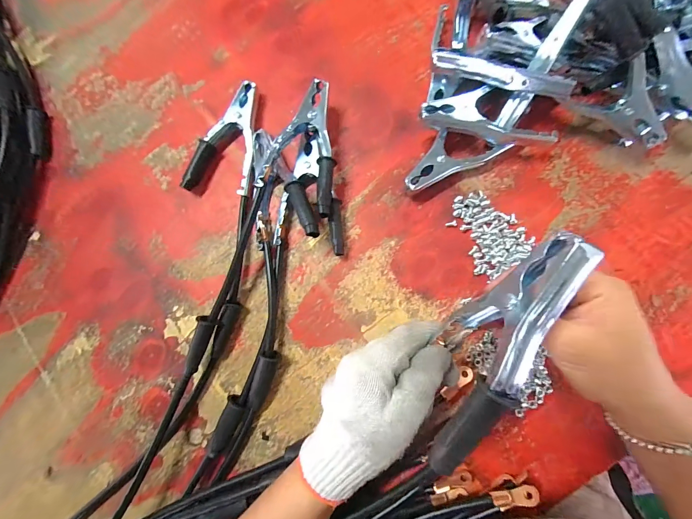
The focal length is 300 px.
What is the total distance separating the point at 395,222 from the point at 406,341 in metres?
0.159

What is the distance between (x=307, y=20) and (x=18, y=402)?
1.952ft

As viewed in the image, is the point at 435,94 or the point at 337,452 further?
the point at 435,94

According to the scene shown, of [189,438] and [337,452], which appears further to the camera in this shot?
[189,438]

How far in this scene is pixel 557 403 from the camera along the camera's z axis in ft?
0.970

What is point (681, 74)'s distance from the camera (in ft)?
0.904

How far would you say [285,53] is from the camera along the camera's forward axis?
1.257ft

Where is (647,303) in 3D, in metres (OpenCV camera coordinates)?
(0.307, 0.045, 0.306)

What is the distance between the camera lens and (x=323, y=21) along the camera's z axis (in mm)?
384

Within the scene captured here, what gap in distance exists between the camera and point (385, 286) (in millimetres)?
331

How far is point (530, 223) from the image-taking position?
0.326 meters

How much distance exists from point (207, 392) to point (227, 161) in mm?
272

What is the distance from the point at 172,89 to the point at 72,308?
301 millimetres

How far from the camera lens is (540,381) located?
29.9cm

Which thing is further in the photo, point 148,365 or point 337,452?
point 148,365

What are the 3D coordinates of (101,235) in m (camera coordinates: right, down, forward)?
(-0.302, -0.030, 0.371)

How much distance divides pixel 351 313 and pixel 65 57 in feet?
1.753

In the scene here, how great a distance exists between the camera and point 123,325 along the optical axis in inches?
14.10

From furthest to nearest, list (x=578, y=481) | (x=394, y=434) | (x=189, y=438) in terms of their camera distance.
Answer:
(x=189, y=438) → (x=578, y=481) → (x=394, y=434)

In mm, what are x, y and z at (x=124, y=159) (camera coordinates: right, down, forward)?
(-281, -126, 381)

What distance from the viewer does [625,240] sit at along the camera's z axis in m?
0.313

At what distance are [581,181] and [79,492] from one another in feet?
2.156

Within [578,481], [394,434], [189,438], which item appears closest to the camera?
[394,434]
